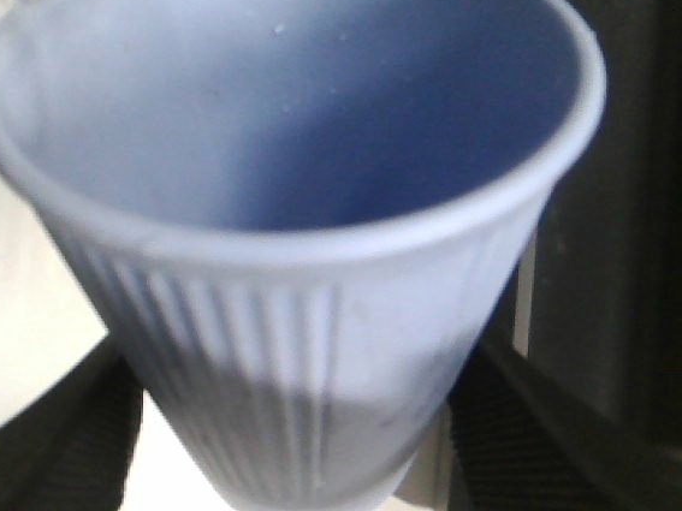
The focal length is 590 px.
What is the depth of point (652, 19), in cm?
31.5
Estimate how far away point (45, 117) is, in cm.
8.7
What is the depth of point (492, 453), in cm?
7.2
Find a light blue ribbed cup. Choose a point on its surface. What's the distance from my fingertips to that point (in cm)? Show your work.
Where the fingertips would meet: at (305, 369), depth: about 11.7 cm
Light blue ribbed cup: at (290, 147), depth: about 13.2 cm
Forward = object depth - fingertip depth = 13.2 - 11.7 = 1.5 cm
Right of the fingertips: about -0.3 cm
Down from the fingertips: about -4.6 cm
Total distance = sqrt(forward^2 + right^2 + down^2) = sqrt(1.5^2 + (-0.3)^2 + (-4.6)^2) = 4.8 cm
